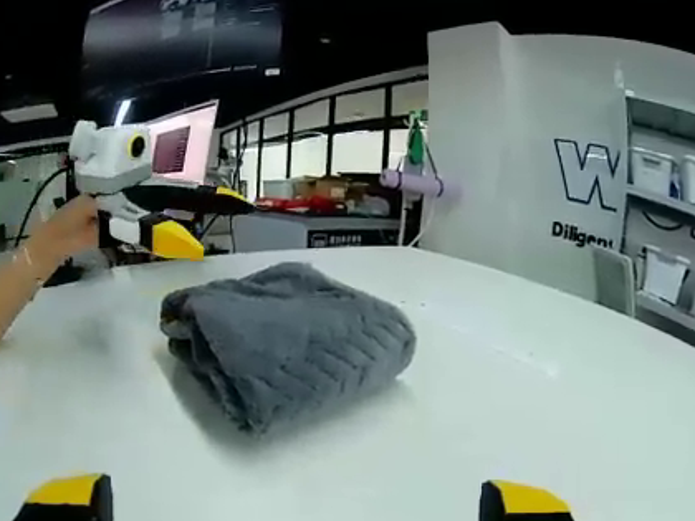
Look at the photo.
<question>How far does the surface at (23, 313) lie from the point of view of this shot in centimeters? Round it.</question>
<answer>35cm</answer>
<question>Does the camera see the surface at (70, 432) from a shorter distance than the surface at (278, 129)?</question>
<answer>yep</answer>
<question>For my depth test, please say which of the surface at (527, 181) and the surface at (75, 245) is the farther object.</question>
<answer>the surface at (527, 181)</answer>
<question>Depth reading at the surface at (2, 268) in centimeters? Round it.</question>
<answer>24cm</answer>
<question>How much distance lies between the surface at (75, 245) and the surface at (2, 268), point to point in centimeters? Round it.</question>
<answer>11cm</answer>
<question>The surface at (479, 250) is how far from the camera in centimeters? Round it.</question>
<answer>265cm</answer>
